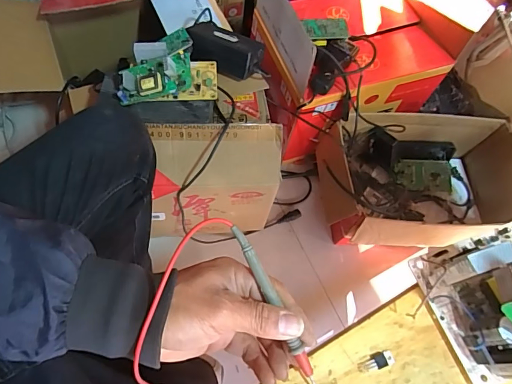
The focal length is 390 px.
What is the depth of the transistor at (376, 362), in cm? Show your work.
Endpoints: (358, 368), (392, 356)
Physical size ≈ 2.9 cm
Size in the image = sqrt((392 - 358)^2 + (368 - 356)^2) = 36 px
Distance from the camera = focal length * physical size / size in the image = 390 * 2.9 / 36 = 31.4 cm
